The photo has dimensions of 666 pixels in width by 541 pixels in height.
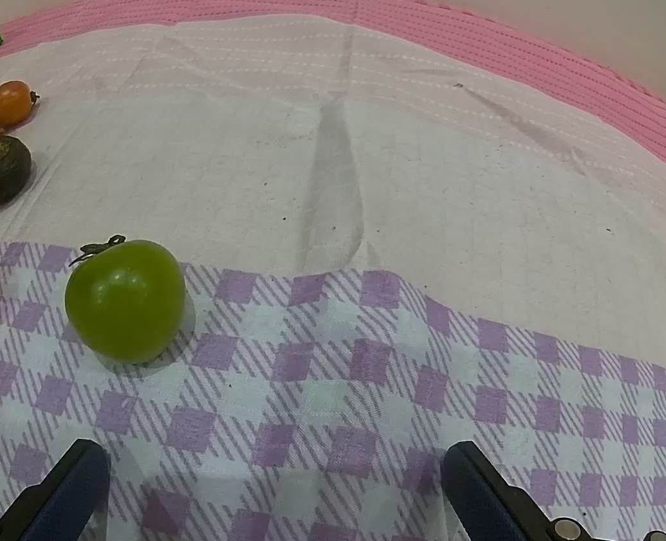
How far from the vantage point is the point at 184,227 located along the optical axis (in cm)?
14.4

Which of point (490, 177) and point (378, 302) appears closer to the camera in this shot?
point (378, 302)

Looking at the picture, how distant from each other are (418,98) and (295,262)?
5.52 inches

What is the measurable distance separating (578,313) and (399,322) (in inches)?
3.46

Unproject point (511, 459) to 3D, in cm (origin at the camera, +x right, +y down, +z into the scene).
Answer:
(6.0, 5.8, 10.9)

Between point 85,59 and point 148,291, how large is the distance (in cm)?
26.2

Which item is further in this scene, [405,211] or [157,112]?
[157,112]

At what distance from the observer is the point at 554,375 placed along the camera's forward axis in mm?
128

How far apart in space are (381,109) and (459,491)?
182mm

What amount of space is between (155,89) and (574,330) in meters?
0.25

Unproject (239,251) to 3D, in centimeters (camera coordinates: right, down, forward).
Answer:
(-3.3, -0.7, 14.0)

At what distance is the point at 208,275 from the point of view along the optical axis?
13.3cm

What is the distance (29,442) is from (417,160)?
0.635ft

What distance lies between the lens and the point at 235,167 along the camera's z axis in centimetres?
16.5

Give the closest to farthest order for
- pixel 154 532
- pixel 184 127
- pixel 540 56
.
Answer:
pixel 154 532, pixel 184 127, pixel 540 56

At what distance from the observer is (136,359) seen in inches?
3.98

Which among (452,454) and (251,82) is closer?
(452,454)

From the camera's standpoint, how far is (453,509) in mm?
97

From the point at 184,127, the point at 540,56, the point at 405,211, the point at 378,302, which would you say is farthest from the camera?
the point at 540,56

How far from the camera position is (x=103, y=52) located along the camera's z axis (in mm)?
239

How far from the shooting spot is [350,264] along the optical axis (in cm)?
13.5

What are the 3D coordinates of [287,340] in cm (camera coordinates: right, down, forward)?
(-1.4, 2.2, 12.2)

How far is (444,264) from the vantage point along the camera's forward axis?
0.15 meters
